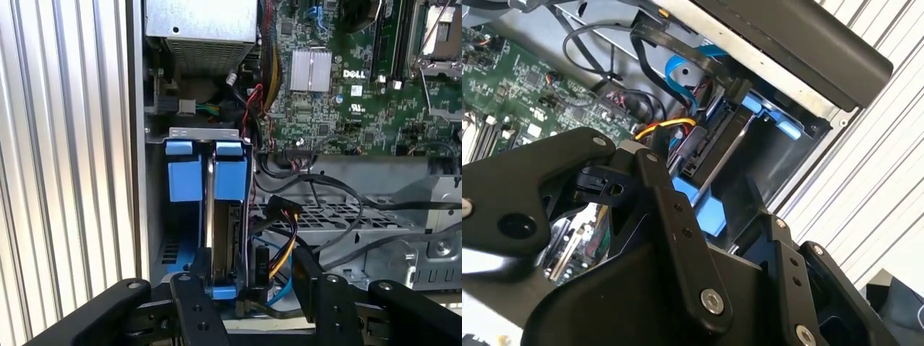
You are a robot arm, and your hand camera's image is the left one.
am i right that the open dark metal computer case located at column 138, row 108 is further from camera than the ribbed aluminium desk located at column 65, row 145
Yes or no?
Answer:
No
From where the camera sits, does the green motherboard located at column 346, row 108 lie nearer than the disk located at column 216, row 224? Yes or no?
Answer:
No
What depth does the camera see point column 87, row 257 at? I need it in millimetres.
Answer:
Estimated at 360 mm.
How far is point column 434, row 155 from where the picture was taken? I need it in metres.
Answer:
Around 0.354 m.
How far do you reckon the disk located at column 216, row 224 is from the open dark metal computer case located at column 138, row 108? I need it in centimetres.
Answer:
Roughly 9.3 cm.
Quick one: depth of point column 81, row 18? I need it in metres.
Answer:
Roughly 0.301 m.
